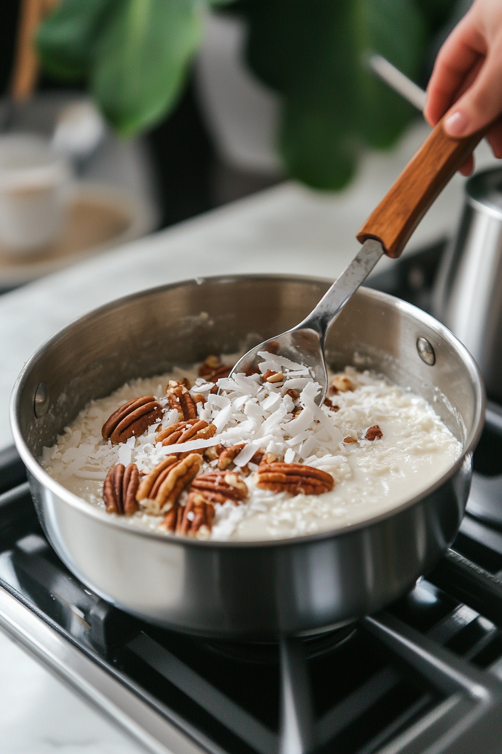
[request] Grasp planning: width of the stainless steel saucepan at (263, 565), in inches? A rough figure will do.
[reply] 7 in.
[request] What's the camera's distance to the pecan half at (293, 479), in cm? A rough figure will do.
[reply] 47 cm.
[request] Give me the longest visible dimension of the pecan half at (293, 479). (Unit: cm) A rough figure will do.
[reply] 3 cm.
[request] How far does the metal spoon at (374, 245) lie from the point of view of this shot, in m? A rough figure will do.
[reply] 0.50 m.
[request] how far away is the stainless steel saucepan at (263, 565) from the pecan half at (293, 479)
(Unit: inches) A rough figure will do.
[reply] 3 in.
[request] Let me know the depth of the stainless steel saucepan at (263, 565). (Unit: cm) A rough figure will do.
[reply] 40 cm.
